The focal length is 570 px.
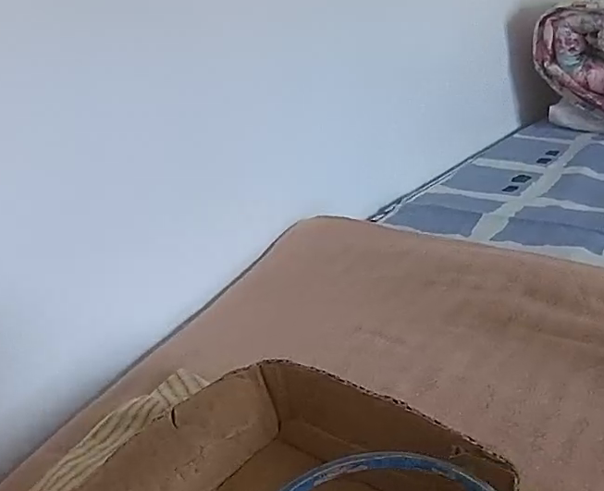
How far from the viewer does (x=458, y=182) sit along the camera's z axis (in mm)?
788

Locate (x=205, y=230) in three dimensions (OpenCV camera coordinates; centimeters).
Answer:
(-8.9, -1.6, 52.9)

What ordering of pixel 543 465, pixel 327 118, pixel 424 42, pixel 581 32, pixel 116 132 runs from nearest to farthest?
pixel 543 465
pixel 116 132
pixel 327 118
pixel 424 42
pixel 581 32

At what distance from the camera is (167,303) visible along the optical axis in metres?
0.503

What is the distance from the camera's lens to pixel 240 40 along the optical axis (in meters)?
0.528

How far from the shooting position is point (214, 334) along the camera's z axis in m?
0.472

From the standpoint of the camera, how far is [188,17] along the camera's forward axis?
478 millimetres

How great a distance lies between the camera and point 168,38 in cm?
46.7

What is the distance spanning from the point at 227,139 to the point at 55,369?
0.837 feet

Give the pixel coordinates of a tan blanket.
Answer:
(511, 304)

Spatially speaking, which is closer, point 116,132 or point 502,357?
point 502,357

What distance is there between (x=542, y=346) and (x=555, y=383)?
0.045 m

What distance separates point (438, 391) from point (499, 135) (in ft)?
2.526

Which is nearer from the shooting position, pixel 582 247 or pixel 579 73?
pixel 582 247

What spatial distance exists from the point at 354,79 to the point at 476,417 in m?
0.463

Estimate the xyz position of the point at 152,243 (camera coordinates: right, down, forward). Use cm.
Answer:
(-12.9, -0.7, 48.4)

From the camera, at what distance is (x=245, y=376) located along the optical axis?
0.305 m

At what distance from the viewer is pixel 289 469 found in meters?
0.301
